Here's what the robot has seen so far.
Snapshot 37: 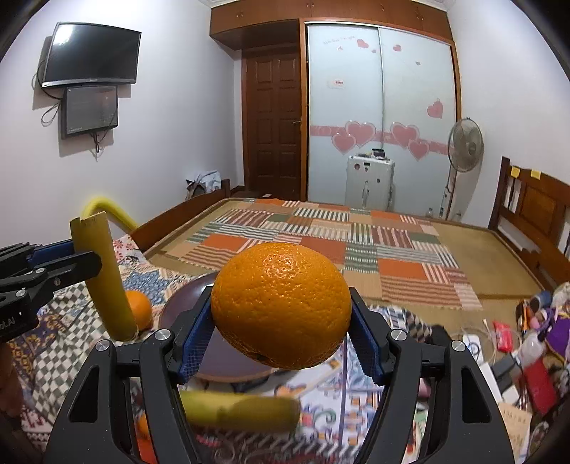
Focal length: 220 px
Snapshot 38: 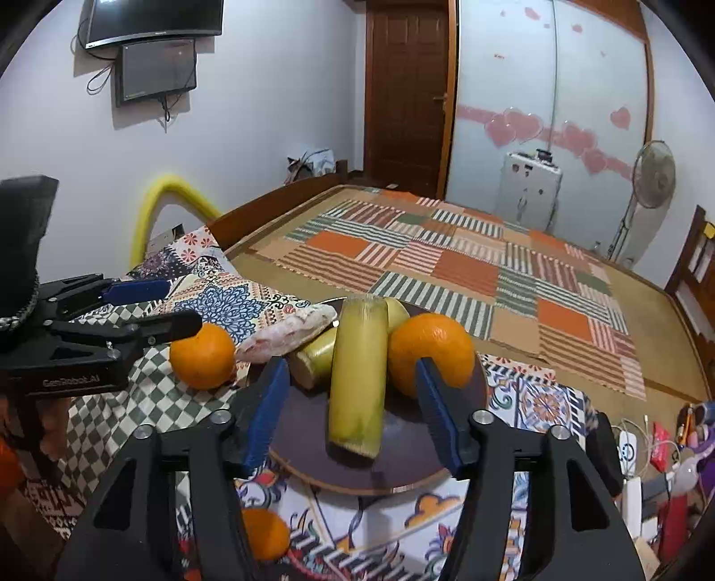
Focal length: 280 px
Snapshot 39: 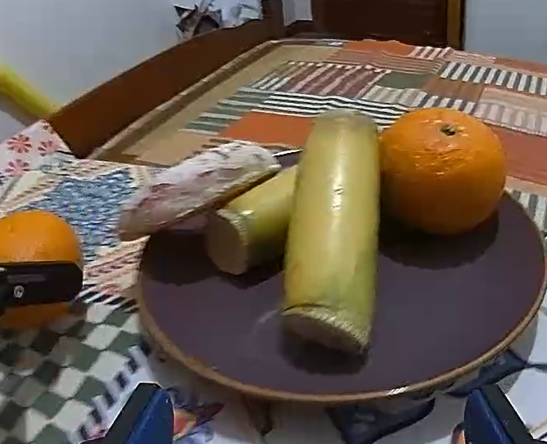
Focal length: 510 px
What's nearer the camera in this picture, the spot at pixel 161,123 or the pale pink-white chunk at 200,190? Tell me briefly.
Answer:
The pale pink-white chunk at 200,190 is nearer the lens.
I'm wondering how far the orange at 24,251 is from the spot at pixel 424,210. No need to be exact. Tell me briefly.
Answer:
Estimated: 0.2 m.
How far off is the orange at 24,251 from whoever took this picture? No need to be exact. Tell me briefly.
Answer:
0.2 m from the camera.
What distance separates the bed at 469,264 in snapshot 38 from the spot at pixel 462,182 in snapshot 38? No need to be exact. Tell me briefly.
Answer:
Close to 1.3 m.
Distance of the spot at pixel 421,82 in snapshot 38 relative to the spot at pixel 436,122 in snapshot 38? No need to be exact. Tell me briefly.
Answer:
They're about 0.4 m apart.
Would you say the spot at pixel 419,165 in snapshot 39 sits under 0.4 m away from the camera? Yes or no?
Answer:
yes
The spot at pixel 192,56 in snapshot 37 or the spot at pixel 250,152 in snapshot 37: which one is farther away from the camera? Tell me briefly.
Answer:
The spot at pixel 250,152 in snapshot 37 is further away.
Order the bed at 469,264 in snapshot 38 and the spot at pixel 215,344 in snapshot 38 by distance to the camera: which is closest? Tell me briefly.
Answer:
The spot at pixel 215,344 in snapshot 38 sits closer.
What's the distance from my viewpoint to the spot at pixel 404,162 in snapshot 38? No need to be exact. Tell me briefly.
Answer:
It's 2.4 m away.
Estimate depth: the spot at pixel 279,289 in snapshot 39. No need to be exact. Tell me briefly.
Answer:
Looks like 0.2 m.
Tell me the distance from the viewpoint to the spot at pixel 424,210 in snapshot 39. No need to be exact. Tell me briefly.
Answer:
It's roughly 0.2 m from the lens.
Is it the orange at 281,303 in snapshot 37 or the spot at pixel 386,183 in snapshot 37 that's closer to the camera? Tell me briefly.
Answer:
The orange at 281,303 in snapshot 37, it seems.
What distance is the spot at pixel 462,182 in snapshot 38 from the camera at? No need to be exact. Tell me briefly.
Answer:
The camera is 1.8 m from the spot at pixel 462,182 in snapshot 38.
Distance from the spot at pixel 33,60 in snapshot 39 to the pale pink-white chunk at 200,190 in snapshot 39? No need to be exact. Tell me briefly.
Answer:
Around 1.4 m.
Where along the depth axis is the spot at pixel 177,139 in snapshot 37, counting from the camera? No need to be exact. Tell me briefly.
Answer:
Close to 1.6 m.
